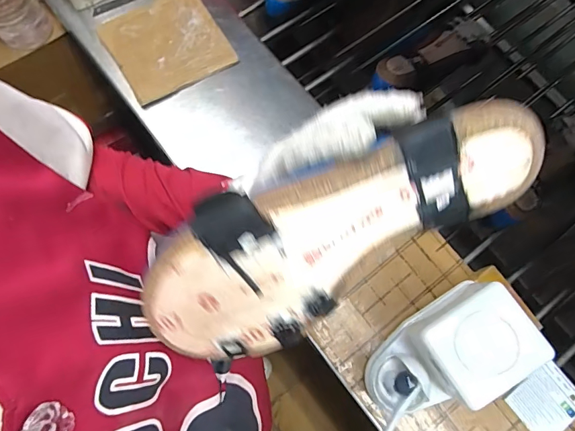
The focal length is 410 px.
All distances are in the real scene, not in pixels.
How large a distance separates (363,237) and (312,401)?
1.17 m

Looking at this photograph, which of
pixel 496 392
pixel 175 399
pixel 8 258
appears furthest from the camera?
pixel 496 392

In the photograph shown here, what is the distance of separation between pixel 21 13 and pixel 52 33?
0.07 m

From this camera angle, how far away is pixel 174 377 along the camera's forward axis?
0.861 ft

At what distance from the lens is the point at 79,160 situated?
0.33 meters

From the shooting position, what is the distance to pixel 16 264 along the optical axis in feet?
0.64

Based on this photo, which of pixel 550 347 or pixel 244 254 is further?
pixel 550 347

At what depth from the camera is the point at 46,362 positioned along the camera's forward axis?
0.608 ft

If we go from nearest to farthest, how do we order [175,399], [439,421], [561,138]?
[175,399]
[439,421]
[561,138]

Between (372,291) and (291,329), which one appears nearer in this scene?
(291,329)

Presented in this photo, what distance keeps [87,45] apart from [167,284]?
0.63 meters

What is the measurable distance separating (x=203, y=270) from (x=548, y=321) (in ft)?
3.25

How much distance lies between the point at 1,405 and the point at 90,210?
137 mm

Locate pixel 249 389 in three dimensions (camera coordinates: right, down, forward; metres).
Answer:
(-0.036, 0.165, 0.386)

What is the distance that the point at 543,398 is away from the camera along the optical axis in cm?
52.7

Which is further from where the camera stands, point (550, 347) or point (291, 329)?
point (550, 347)

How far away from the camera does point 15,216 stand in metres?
0.21

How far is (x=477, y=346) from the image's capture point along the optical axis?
1.402ft

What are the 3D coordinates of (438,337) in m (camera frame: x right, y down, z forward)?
(0.162, 0.131, 0.435)

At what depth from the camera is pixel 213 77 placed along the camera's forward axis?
0.65 meters

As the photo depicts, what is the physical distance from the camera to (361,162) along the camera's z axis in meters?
0.20

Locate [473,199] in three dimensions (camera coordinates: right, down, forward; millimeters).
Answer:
(101, -9, 221)

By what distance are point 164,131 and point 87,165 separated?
33.1 cm
